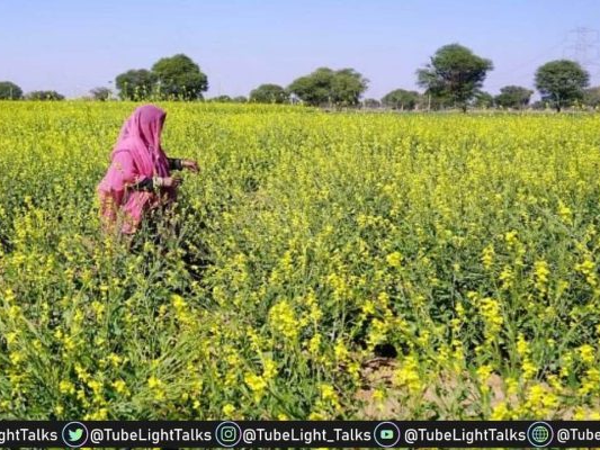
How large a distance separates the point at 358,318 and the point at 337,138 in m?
7.17

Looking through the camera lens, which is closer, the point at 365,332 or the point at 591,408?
the point at 591,408

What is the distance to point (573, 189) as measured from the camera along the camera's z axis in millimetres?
5003

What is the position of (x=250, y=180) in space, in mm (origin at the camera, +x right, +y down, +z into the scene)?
(-599, -538, 7756)

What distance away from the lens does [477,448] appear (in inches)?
70.9

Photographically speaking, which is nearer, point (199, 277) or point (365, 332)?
point (365, 332)

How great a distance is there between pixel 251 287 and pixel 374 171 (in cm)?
292

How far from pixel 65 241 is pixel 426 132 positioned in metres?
7.68

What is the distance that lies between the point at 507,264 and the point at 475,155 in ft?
14.9

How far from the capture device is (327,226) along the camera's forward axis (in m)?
3.97

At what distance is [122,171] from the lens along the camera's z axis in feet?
15.5

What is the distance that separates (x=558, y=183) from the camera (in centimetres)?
509

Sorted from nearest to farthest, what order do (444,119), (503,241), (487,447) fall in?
1. (487,447)
2. (503,241)
3. (444,119)

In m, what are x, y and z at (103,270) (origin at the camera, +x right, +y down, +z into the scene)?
(-1.10, 0.25, 3.59)

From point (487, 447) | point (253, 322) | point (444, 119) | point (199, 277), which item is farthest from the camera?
point (444, 119)

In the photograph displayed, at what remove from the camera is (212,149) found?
8832 mm

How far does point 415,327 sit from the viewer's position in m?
3.01

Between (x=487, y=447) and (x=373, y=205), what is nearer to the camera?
(x=487, y=447)

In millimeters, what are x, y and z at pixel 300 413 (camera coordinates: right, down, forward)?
(0, 641, 2178)

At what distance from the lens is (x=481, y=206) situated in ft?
15.4

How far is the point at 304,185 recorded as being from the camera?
237 inches

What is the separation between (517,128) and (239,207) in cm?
671

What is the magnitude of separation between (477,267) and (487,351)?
132cm
